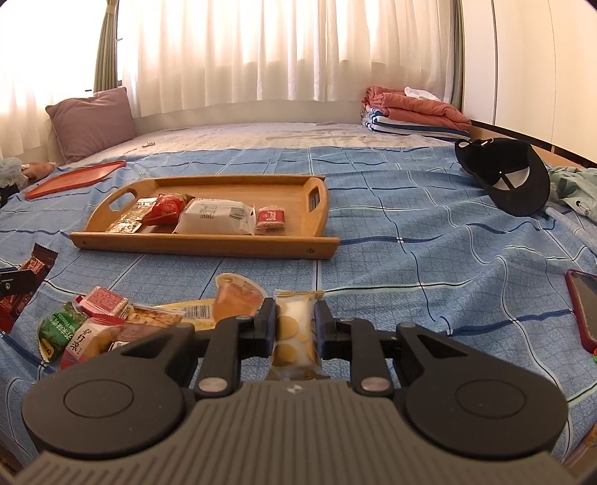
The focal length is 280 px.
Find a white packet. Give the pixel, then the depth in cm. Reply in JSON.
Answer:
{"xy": [214, 216], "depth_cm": 32.9}

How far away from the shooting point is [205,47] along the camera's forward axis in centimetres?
136.6

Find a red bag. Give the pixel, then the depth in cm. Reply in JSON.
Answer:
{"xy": [166, 208], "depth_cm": 35.1}

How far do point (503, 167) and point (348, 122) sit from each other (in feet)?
3.95

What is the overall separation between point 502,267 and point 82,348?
0.38m

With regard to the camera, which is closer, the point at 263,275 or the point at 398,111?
the point at 263,275

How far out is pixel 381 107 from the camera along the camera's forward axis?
1214 mm

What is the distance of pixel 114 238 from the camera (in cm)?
30.5

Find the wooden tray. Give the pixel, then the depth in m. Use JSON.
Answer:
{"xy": [201, 244], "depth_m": 0.304}

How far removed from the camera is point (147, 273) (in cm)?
27.7

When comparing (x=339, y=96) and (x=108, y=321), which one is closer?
(x=108, y=321)

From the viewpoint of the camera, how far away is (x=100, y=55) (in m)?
1.17

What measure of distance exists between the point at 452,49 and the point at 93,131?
223.2 centimetres

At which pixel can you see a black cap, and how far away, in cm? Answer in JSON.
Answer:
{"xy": [507, 175], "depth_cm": 55.8}

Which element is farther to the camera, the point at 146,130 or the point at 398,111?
the point at 146,130

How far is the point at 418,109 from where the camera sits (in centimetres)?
118.0

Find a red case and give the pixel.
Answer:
(584,309)

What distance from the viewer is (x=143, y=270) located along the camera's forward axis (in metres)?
0.28

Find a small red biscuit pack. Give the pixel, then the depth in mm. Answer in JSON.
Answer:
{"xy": [272, 218], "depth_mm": 359}

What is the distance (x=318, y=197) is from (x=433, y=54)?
1642 millimetres

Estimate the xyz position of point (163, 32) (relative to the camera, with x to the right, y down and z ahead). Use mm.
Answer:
(-860, -1338, 1280)

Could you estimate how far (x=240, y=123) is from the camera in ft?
5.30

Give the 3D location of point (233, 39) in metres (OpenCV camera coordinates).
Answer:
(-0.382, -1.207, 1.345)
